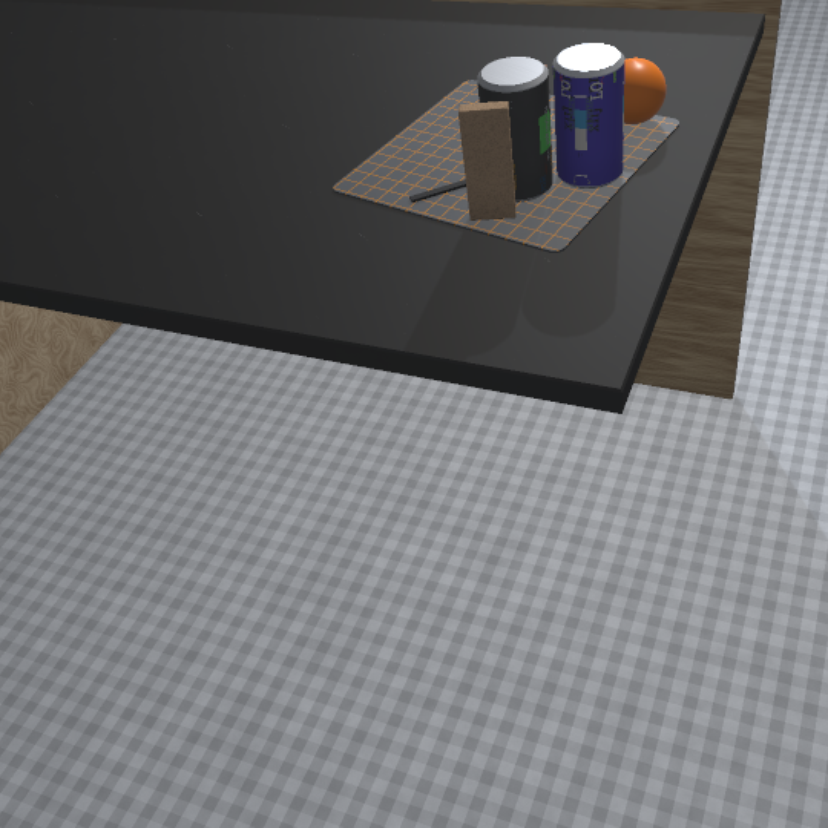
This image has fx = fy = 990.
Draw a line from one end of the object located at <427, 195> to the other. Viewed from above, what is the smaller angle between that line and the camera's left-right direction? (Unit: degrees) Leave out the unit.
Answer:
20
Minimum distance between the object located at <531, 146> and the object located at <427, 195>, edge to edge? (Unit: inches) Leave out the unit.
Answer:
0.6
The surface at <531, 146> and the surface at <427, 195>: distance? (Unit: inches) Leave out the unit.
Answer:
4.9
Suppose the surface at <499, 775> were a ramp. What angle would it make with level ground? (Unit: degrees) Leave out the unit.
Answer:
0
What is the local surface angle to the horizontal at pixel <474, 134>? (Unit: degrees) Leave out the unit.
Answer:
90
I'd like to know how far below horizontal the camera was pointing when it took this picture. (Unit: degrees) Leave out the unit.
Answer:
43
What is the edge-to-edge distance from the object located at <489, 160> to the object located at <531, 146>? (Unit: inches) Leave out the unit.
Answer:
0.4
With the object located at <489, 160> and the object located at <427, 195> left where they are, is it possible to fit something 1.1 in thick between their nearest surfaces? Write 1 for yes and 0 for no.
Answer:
1
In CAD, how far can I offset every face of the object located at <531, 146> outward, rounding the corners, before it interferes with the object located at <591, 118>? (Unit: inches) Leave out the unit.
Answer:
0.2
